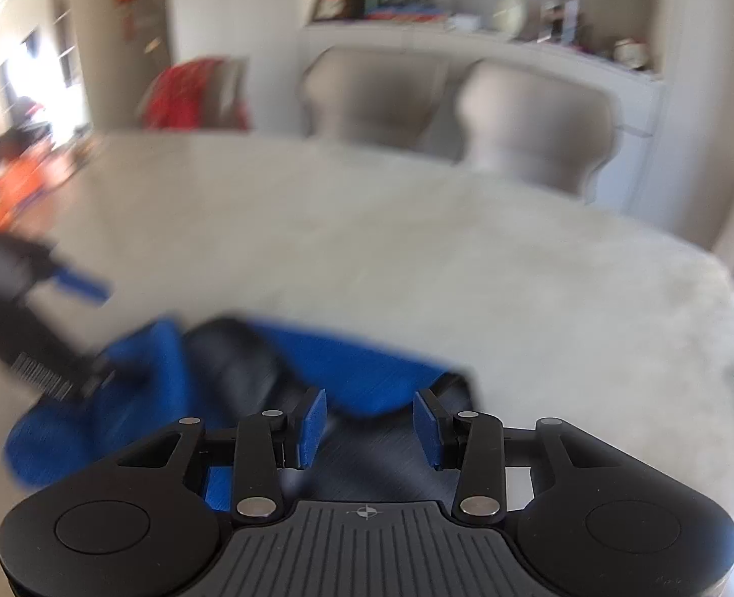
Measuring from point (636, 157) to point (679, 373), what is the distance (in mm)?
1105

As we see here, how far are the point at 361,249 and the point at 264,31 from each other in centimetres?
147.0

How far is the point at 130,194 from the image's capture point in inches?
16.04

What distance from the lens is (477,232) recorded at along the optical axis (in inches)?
13.05

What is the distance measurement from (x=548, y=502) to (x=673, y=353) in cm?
27.8

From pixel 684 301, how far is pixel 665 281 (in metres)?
0.029

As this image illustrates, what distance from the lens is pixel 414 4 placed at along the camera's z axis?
0.970 m

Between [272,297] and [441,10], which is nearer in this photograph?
[272,297]

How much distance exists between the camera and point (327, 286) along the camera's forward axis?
0.281 m

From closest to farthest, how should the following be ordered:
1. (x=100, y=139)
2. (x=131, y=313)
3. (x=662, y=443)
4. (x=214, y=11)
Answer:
(x=662, y=443), (x=131, y=313), (x=100, y=139), (x=214, y=11)

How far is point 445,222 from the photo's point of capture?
1.122ft

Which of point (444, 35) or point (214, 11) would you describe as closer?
point (444, 35)

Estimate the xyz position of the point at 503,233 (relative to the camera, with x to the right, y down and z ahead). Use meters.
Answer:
(0.127, -0.061, 0.333)

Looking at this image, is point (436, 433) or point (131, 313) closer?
point (436, 433)

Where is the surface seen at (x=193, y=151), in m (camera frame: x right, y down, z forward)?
(-0.256, -0.219, 0.490)

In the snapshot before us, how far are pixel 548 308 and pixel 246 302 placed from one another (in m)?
0.227

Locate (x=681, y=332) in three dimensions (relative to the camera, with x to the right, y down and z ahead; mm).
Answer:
(275, 27, 245)

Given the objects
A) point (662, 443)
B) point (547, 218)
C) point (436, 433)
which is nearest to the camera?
point (436, 433)

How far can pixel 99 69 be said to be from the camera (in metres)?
1.994

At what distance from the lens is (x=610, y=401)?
20.5 centimetres

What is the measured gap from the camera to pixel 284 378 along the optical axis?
0.210 m

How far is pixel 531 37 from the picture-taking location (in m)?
0.886

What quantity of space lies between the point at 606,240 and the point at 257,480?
1.285ft
